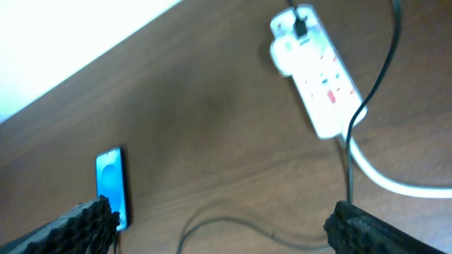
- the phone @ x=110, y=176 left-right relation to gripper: Left.
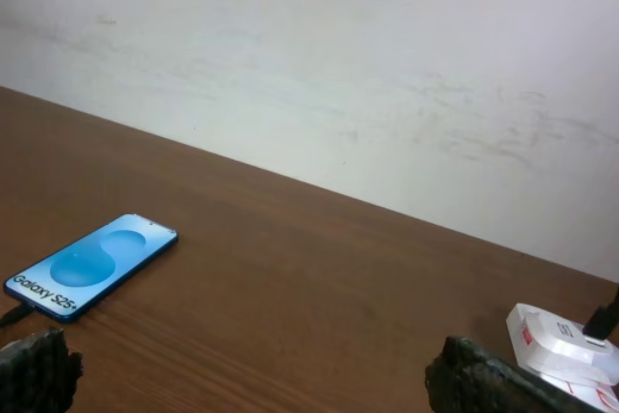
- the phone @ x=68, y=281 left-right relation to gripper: Left.
